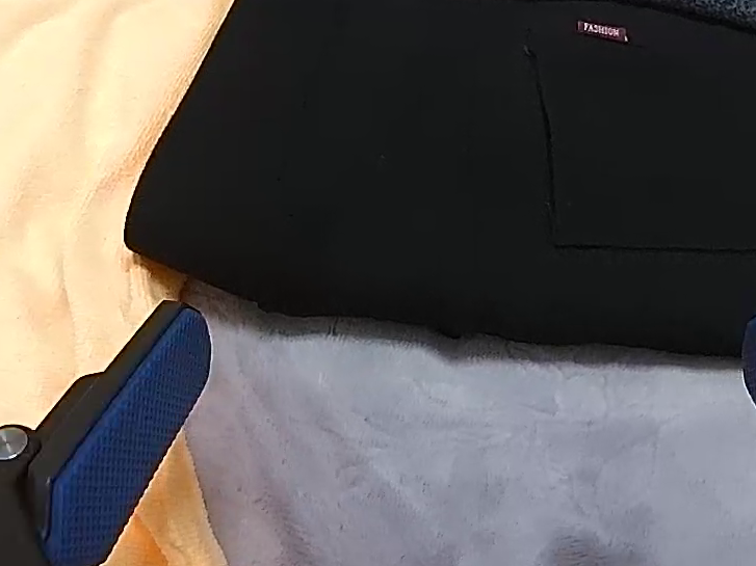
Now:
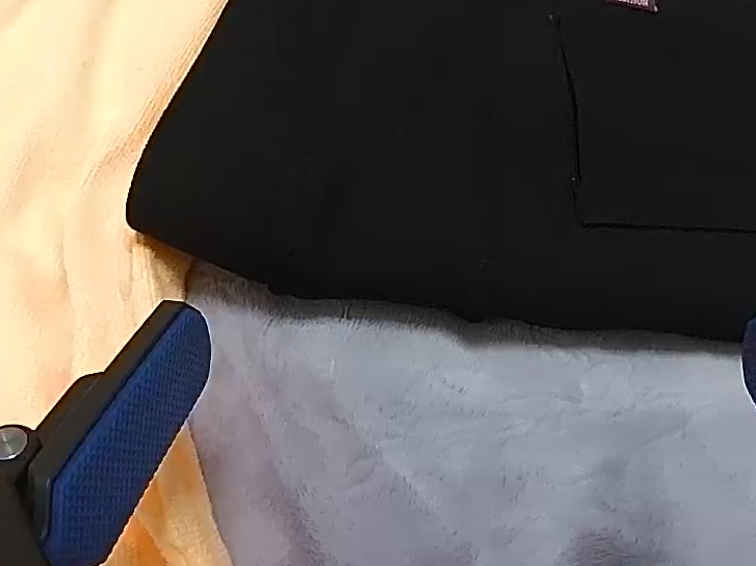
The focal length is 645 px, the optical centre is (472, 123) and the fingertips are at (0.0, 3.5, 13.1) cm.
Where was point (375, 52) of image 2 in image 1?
[358, 83]
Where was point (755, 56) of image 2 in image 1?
[722, 83]
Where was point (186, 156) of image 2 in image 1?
[180, 180]
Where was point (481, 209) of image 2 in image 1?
[460, 232]
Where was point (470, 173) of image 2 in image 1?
[449, 198]
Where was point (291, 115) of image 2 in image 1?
[279, 143]
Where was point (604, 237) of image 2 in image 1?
[576, 258]
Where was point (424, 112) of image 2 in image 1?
[405, 140]
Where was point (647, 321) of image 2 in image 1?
[619, 336]
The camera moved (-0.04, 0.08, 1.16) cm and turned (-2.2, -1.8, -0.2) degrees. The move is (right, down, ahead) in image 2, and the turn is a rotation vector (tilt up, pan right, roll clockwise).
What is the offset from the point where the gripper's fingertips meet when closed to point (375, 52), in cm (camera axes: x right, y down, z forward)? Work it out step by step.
Same point in image 1: (358, 83)
Lens distortion: small
With the camera's turn undone = (358, 83) rotated by (2.2, 1.8, 0.2) degrees = (379, 58)
Shift in y = 58 - 52 = 6 px, too small to triangulate
Estimated depth: about 21.1 cm
Right of the camera = (x - centre x) * depth / focal length = (375 - 472) * 21.1 / 645 = -3.2 cm
Down from the camera = (y - centre y) * depth / focal length = (52 - 123) * 21.1 / 645 = -2.3 cm
From the fingertips = (right, down, depth) - fingertips = (-3.2, -2.3, 21.1) - (0.0, 3.5, 13.1) = (-3.2, -5.8, 8.0) cm
Between the fingers? no
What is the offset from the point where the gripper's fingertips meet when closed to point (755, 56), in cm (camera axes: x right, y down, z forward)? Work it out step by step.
Same point in image 1: (722, 83)
Lens distortion: too large to triangulate
Estimated depth: about 24.9 cm
Right of the camera: about 11.8 cm
Down from the camera: about -2.8 cm
From the fingertips = (right, down, depth) - fingertips = (11.8, -2.8, 24.9) - (0.0, 3.5, 13.1) = (11.8, -6.3, 11.8) cm
Between the fingers? no
